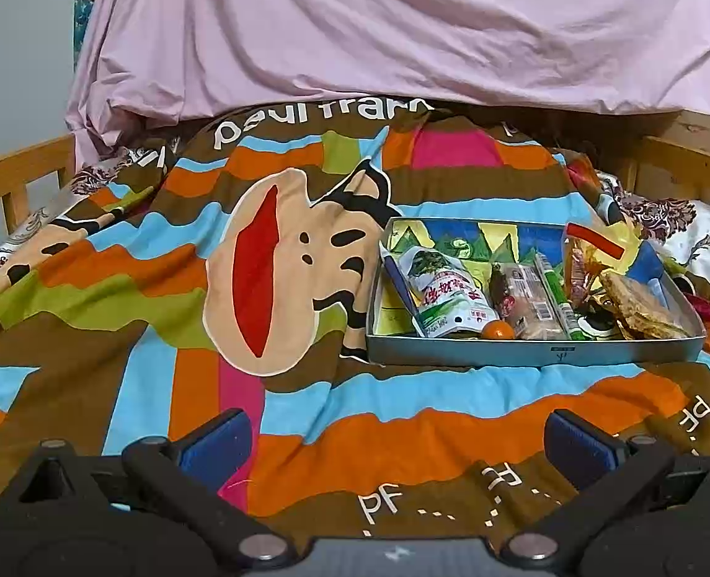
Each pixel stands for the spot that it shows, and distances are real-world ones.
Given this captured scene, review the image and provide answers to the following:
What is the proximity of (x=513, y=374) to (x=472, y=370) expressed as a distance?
0.038 meters

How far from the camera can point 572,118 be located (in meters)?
0.954

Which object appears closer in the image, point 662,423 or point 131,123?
point 662,423

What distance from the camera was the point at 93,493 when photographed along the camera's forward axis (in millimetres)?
69

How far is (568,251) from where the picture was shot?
1.483ft

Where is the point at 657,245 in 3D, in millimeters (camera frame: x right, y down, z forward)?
(444, -68, 571)

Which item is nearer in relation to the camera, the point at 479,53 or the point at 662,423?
the point at 662,423

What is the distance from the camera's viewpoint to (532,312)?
1.399 feet

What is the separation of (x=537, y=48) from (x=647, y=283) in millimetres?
472

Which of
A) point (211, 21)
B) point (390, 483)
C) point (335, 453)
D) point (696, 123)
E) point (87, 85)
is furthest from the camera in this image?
point (211, 21)

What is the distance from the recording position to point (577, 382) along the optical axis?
375mm

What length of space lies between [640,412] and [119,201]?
0.687 metres

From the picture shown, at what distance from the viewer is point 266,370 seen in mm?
388

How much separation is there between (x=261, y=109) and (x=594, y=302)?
0.609 m

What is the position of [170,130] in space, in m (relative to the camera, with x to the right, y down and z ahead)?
(-0.377, -0.318, 0.840)

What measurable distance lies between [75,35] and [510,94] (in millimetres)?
1071

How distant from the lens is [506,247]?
0.584 meters

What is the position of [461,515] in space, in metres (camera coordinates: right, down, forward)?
(0.062, 0.138, 0.248)

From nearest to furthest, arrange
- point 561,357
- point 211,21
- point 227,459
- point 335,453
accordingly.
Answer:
point 227,459 < point 335,453 < point 561,357 < point 211,21

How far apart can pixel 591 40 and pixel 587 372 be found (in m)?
0.631

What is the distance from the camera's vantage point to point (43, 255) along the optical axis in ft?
1.423

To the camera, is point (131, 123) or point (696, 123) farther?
point (131, 123)

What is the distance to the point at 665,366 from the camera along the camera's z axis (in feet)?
1.194
